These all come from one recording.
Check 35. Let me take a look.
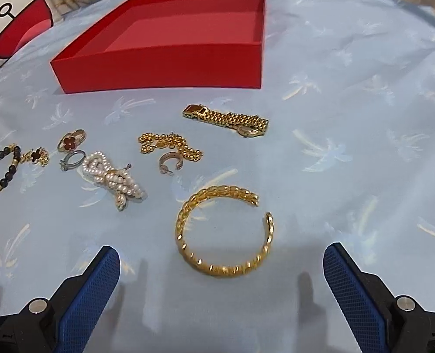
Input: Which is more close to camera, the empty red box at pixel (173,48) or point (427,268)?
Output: Point (427,268) is the nearer one.
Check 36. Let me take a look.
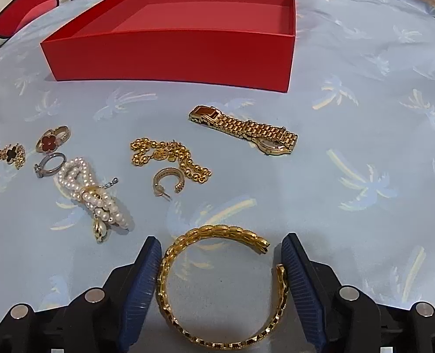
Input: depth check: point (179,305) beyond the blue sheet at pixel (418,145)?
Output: no
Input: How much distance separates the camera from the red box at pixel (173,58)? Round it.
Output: Approximately 20 centimetres.
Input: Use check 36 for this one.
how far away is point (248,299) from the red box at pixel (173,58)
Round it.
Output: approx 18 centimetres
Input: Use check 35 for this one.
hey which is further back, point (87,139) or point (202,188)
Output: It's point (87,139).
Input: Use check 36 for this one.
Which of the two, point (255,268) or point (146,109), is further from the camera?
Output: Probably point (146,109).
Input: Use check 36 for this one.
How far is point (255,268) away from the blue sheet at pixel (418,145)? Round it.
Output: I'd say 16 centimetres.
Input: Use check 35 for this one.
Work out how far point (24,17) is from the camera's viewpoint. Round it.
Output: Around 42 centimetres.
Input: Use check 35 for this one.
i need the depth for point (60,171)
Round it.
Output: About 20 centimetres.
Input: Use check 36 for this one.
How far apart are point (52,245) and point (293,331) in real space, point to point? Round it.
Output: 13 centimetres
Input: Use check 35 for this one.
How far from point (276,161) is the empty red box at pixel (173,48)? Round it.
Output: Approximately 14 centimetres.
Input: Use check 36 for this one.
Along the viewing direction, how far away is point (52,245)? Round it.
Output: The depth is 13 centimetres.
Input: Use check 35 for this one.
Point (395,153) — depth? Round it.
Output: Approximately 19 centimetres.
